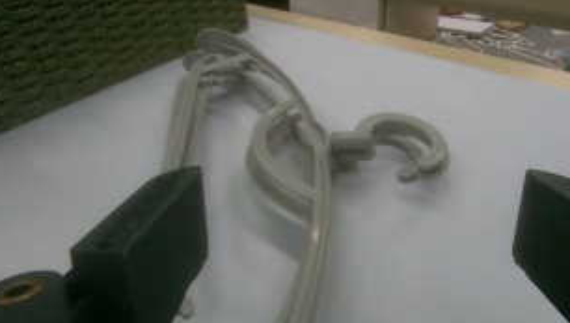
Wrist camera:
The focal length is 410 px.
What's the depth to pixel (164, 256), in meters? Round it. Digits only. 0.08
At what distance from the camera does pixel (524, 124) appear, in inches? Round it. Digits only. 13
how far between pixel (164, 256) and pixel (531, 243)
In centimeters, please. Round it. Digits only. 8
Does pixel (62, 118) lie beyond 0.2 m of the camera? yes
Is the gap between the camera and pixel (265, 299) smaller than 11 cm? no
